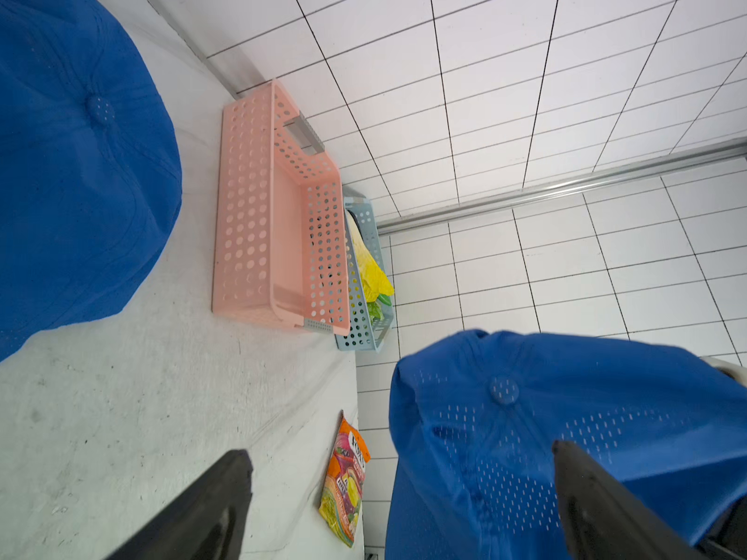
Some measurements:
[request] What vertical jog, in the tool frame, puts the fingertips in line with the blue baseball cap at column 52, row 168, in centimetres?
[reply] up by 6.4 centimetres
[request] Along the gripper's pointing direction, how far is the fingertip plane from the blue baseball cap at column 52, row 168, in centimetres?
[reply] approx. 10.3 centimetres
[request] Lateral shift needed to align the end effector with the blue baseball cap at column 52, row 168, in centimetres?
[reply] left by 16.8 centimetres
